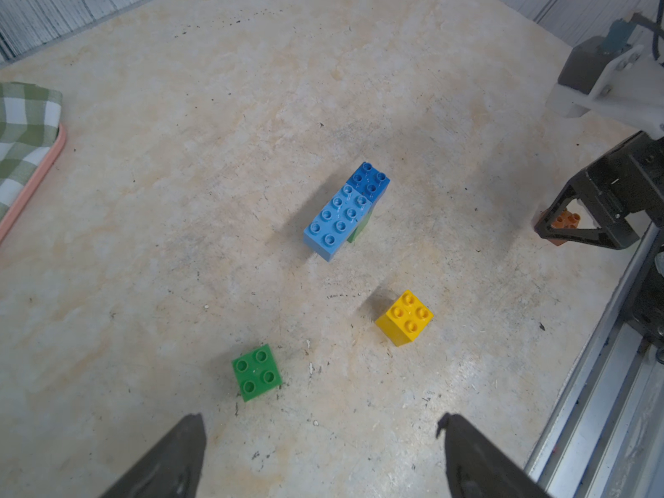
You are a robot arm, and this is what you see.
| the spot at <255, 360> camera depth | 0.21 meters |
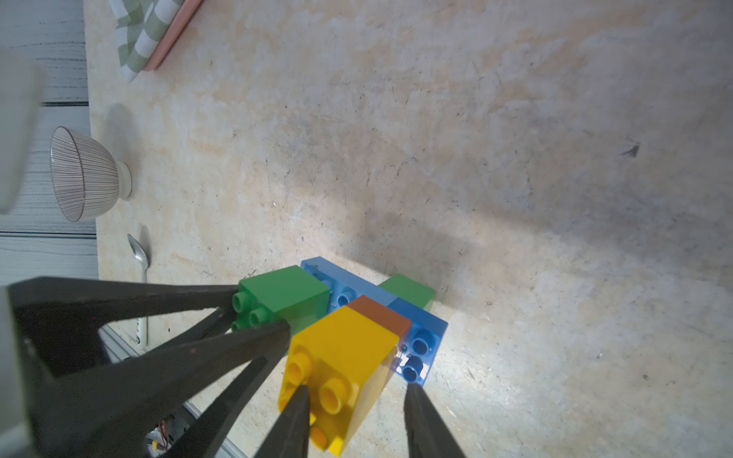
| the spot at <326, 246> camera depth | 0.23 meters |
